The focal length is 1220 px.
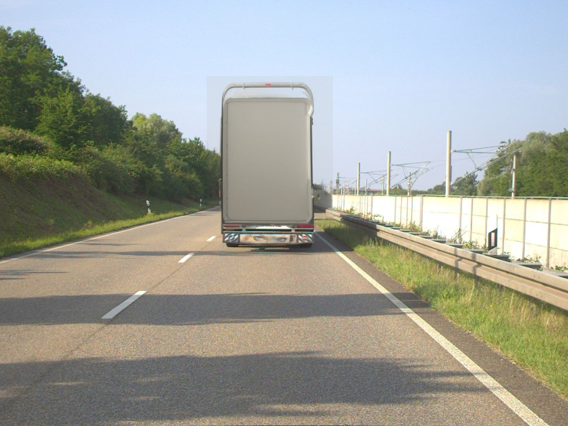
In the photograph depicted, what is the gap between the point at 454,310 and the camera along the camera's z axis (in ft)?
49.7

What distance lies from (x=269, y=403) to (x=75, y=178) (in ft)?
200

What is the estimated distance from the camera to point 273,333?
1328 cm

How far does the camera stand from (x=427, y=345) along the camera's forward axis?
486 inches

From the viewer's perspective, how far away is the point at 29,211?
46.2m

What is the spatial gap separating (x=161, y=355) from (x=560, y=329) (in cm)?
421

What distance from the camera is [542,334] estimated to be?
1227cm

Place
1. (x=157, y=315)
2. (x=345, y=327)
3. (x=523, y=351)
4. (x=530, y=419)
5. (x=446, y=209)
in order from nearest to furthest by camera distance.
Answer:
(x=530, y=419) < (x=523, y=351) < (x=345, y=327) < (x=157, y=315) < (x=446, y=209)

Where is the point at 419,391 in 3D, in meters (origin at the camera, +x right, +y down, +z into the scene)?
(1.06, 1.39, 9.53)

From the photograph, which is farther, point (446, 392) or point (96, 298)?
point (96, 298)

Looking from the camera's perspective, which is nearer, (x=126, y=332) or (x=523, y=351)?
(x=523, y=351)

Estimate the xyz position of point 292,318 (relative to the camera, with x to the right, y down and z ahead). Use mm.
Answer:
(109, 1286, 14905)

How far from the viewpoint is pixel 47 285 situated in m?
19.5

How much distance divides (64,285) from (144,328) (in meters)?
6.28

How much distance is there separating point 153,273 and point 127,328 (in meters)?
9.42

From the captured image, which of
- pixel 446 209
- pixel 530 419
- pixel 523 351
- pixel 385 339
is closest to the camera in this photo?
pixel 530 419

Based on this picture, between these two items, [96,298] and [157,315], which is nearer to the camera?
[157,315]

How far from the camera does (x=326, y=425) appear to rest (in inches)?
313

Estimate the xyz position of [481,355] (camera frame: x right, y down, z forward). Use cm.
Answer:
(190, 136, 1168)

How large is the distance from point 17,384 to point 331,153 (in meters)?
20.9

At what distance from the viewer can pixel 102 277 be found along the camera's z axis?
70.8 ft

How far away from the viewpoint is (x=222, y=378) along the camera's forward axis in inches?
398

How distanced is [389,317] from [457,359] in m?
3.78
